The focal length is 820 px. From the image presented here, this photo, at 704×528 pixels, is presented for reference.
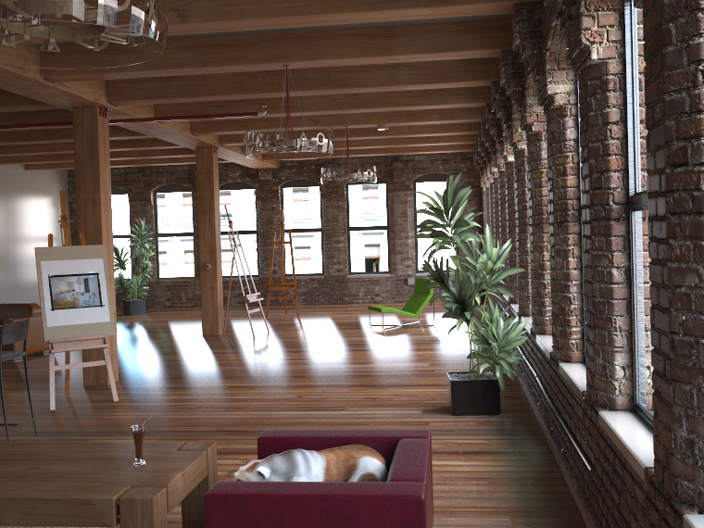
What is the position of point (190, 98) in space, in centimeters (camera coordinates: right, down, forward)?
(-176, -180, 891)

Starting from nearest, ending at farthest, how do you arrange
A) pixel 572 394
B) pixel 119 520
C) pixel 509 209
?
pixel 119 520
pixel 572 394
pixel 509 209

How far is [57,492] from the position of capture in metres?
3.45

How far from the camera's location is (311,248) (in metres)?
18.3

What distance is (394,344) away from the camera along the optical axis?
1173 centimetres

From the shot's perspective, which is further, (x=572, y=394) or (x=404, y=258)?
(x=404, y=258)

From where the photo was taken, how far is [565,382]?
17.2ft

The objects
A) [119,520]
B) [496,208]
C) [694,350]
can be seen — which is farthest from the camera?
[496,208]

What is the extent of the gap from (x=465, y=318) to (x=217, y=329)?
7166 millimetres

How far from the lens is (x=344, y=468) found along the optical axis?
372 cm

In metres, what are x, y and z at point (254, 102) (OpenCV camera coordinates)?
(-1.22, -2.02, 10.24)

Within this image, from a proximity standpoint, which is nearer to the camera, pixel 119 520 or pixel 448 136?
pixel 119 520

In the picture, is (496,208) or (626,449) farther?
(496,208)

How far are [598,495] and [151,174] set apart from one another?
1574cm

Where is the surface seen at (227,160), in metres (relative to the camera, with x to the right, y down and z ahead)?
(-2.48, -2.06, 16.29)

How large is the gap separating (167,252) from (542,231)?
1311cm

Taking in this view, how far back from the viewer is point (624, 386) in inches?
158

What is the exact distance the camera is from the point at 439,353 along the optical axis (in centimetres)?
1071

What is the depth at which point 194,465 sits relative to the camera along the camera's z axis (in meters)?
3.85

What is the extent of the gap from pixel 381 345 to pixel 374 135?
3.49m

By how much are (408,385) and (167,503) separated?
521cm

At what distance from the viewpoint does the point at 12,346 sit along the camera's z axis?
11262 mm

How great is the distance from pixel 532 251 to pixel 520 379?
77.1 inches
